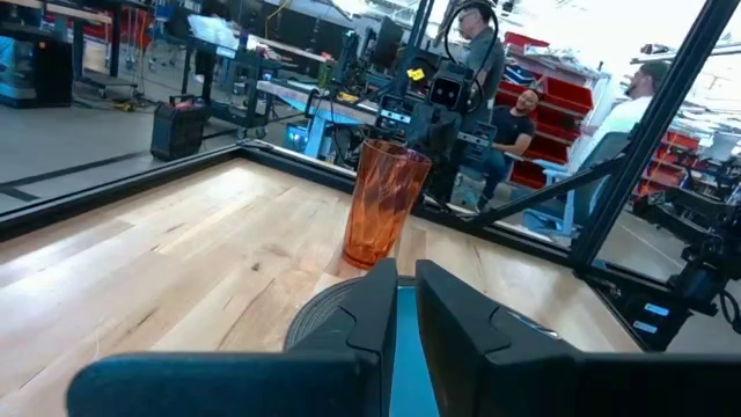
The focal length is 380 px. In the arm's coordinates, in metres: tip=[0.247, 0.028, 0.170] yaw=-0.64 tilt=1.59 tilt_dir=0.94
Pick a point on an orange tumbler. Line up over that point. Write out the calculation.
Orange tumbler: pixel (395, 168)
Where the gripper would land: below the picture
Offset right in the picture: about 0.028 m
Offset up in the picture: about 0.360 m
Picture right, in the arm's axes = (cos(yaw), sin(yaw)) = (cos(-0.64), sin(-0.64)) = (0.802, -0.597)
Picture up, in the arm's axes = (-sin(yaw), cos(yaw)) = (0.597, 0.802)
Move = offset right * picture right + offset up * picture up = 0.028 * (0.802, -0.597) + 0.360 * (0.597, 0.802) = (0.237, 0.272) m
Target = tip + move = (0.247, 0.028) + (0.237, 0.272) = (0.484, 0.300) m
Distance to move = sqrt(0.237^2 + 0.272^2) = 0.361 m
Already lined up (within 0.02 m)? 0.361 >= 0.02, so no
